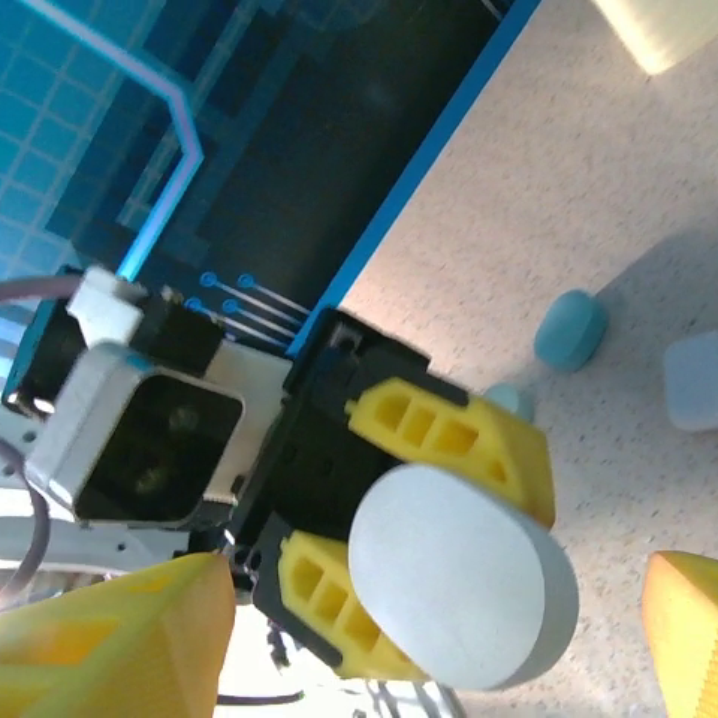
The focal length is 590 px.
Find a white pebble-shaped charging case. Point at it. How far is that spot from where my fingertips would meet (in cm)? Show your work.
Where the fingertips would meet: pixel (437, 582), depth ≈ 9.3 cm
White pebble-shaped charging case: pixel (456, 576), depth ≈ 13.1 cm
Forward = object depth − fingertip depth = 13.1 − 9.3 = 3.8 cm
Right of the fingertips ≈ 0.5 cm
Down from the fingertips ≈ 1.3 cm
Straight-line distance = √(forward² + right² + down²) = √(3.8² + 0.5² + 1.3²) = 4.0 cm
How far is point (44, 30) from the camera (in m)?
0.51
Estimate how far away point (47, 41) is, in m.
0.52
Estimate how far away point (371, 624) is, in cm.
15.3
